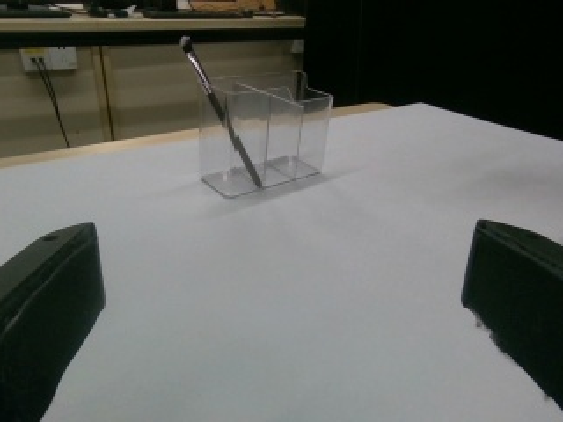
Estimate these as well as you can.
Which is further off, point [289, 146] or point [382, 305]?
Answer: point [289, 146]
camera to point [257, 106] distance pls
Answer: about 0.334 meters
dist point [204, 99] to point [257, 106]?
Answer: about 0.054 meters
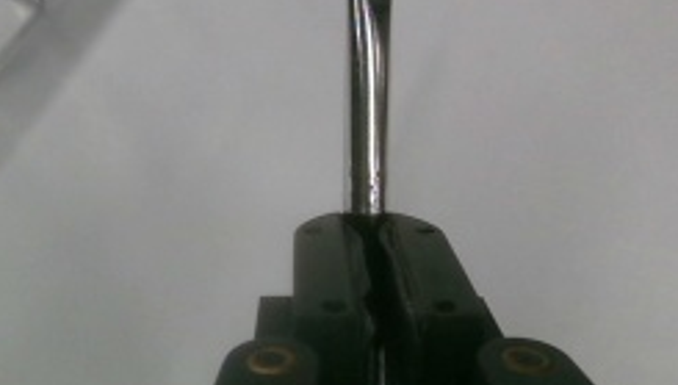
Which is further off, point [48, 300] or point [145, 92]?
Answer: point [145, 92]
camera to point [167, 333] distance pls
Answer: about 0.158 meters
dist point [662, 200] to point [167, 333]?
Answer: about 0.164 meters
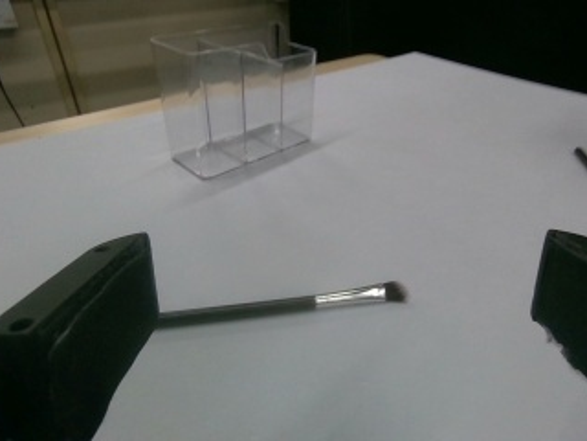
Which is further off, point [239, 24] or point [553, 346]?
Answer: point [239, 24]
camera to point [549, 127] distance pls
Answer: about 0.435 meters
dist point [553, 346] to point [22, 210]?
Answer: about 0.351 meters
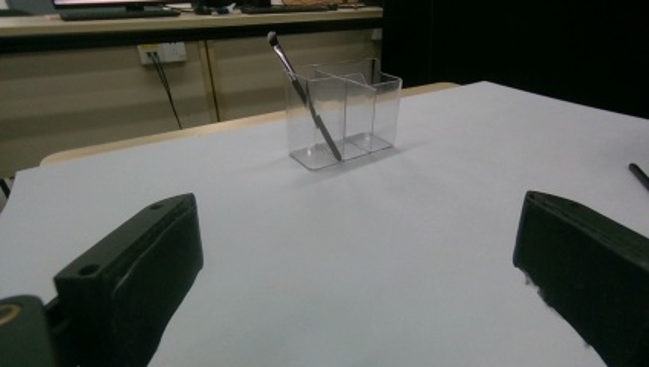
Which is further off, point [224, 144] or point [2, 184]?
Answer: point [2, 184]
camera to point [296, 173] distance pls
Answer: about 0.363 meters
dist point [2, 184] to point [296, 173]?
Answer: about 1.488 meters
